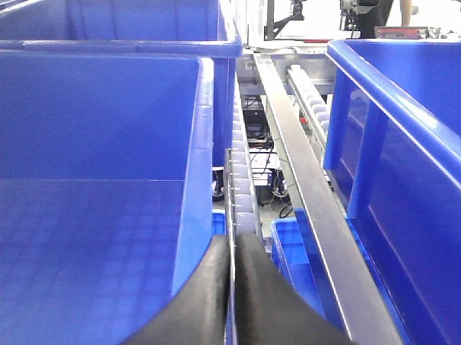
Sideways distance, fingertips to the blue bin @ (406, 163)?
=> Right: 141 mm.
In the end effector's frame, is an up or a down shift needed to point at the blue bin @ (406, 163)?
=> Down.
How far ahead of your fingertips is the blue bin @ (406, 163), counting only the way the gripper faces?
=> 179 mm.
